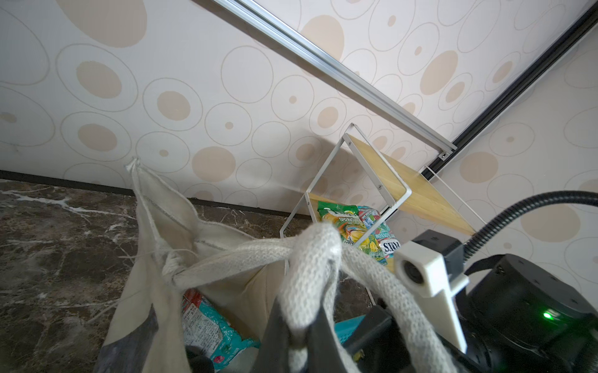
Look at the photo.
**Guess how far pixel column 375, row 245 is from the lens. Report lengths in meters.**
0.476

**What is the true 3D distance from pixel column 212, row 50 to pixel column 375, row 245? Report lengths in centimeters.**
49.8

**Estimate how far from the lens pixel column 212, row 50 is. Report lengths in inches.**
14.9

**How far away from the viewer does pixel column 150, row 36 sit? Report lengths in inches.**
13.4

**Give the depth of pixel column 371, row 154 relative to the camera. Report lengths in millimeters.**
428

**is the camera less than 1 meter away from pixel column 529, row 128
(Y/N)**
Y

